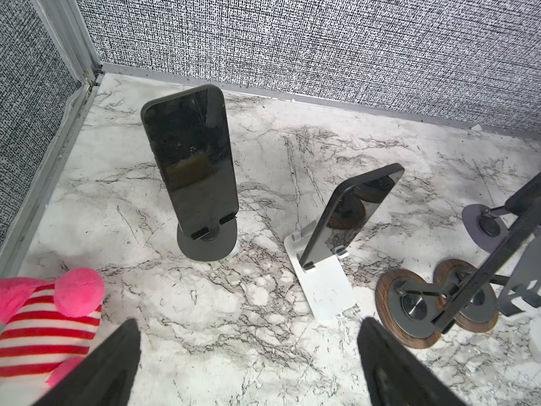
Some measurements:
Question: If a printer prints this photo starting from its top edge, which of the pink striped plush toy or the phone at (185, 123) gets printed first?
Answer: The phone.

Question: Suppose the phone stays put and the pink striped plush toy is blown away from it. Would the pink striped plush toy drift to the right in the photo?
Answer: No.

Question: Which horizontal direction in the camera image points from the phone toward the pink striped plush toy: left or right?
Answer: Left.

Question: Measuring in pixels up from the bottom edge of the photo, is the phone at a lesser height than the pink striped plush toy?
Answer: No.

